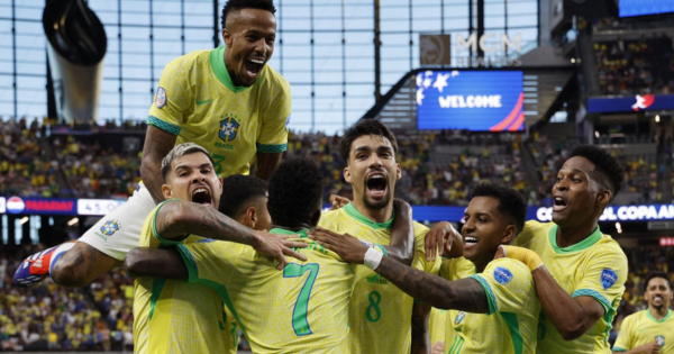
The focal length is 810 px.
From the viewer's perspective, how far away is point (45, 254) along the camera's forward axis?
703 cm

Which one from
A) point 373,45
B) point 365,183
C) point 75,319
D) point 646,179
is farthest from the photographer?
point 373,45

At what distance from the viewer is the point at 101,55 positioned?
36531mm

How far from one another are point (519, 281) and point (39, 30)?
49.3 metres

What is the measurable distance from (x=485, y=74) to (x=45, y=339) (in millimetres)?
25073

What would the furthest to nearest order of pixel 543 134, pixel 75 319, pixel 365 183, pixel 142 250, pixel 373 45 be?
pixel 373 45, pixel 543 134, pixel 75 319, pixel 365 183, pixel 142 250

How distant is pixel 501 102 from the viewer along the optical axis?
41.4m

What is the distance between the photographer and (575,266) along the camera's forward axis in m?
5.95

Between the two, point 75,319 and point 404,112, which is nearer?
point 75,319

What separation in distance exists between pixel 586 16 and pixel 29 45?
3281 centimetres

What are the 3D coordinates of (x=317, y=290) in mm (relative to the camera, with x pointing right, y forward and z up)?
(-125, 5156, -724)

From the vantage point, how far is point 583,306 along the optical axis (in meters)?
5.45

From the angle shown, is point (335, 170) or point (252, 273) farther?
point (335, 170)

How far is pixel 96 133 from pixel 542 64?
79.7 feet

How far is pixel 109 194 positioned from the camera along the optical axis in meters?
33.1

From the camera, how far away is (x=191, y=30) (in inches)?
2028

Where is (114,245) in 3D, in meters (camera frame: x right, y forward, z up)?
(-1.75, 6.34, -0.54)

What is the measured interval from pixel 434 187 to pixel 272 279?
1272 inches

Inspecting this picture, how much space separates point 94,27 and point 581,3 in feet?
83.3

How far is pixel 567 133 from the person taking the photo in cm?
4344

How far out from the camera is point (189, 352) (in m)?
5.27

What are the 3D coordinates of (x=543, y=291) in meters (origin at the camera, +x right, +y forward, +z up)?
(1.39, 5.45, -0.77)

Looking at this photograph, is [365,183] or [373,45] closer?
[365,183]
